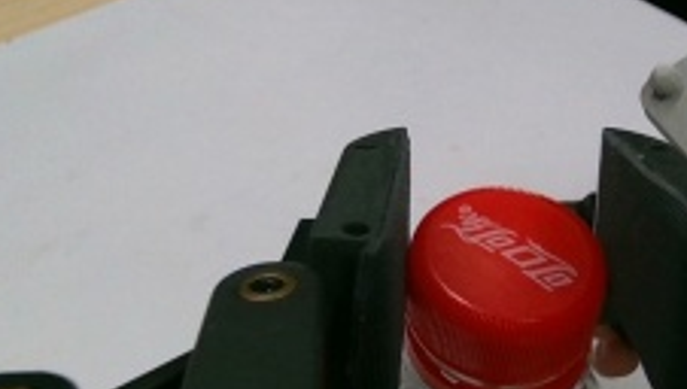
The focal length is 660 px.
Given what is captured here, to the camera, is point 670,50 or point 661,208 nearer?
point 661,208

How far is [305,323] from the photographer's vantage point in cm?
7.0

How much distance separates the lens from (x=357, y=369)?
84 millimetres

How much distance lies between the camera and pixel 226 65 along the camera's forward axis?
1.513ft

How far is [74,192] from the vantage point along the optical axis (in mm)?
390

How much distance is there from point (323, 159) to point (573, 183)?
151 millimetres

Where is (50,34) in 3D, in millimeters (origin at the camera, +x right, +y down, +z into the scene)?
(-195, -109, 485)

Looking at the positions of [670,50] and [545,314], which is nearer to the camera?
[545,314]

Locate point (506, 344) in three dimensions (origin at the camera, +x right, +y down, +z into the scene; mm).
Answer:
(24, 22, 93)

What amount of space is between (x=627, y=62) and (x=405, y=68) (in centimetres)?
16.6

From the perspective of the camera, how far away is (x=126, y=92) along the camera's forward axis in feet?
1.456

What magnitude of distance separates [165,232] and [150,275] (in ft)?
0.089

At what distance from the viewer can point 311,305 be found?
0.073 m

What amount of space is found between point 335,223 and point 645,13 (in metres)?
0.507

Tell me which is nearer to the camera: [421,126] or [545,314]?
[545,314]

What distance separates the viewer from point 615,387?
0.984 feet

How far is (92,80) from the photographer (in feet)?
1.486

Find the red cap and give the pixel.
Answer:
[506, 293]
